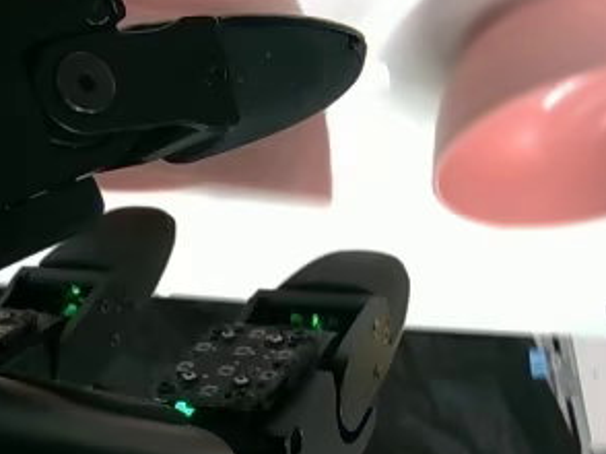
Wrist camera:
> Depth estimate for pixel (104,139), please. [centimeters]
About 9.2 cm
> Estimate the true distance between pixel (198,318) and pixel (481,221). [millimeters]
About 499 mm
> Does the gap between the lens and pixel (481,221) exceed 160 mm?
Yes
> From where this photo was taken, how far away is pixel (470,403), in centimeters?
About 90.9 cm
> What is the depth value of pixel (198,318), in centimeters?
About 81.7 cm
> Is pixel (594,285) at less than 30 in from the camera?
Yes
